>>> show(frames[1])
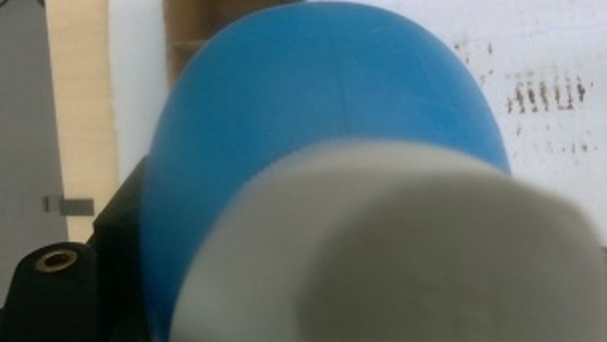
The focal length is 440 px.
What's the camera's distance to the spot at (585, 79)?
Along the camera's viewing axis, the spot at (585, 79) is 44.1 cm out.
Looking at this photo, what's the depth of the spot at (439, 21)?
The estimated depth of the spot at (439, 21) from the camera is 44.1 cm.
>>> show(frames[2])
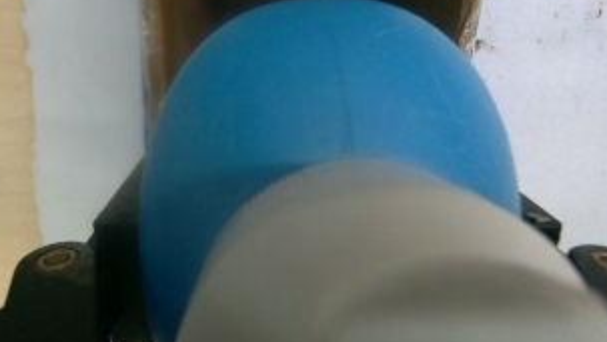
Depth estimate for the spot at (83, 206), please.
Measured from the camera, the spot at (83, 206) is 31.2 cm away.
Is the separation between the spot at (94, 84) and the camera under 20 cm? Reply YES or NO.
NO
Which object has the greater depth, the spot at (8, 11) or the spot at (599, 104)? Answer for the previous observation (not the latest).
Of the spot at (8, 11) and the spot at (599, 104), the more distant from the viewpoint is the spot at (8, 11).
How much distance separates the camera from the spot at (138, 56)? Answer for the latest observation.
The estimated depth of the spot at (138, 56) from the camera is 28.9 cm.
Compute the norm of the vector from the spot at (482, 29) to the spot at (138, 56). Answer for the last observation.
In the real scene, the spot at (482, 29) and the spot at (138, 56) are separated by 23.1 cm, point to point.
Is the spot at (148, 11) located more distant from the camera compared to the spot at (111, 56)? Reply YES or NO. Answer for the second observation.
NO
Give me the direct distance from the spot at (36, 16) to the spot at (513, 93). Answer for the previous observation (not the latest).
distance from the spot at (36, 16) to the spot at (513, 93) is roughly 119.3 cm
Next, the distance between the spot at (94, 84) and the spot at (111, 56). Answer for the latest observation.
Straight-line distance, the spot at (94, 84) to the spot at (111, 56): 2.3 cm.
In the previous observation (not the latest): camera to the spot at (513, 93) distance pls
Looking through the camera, the spot at (513, 93) is about 44.6 cm away.
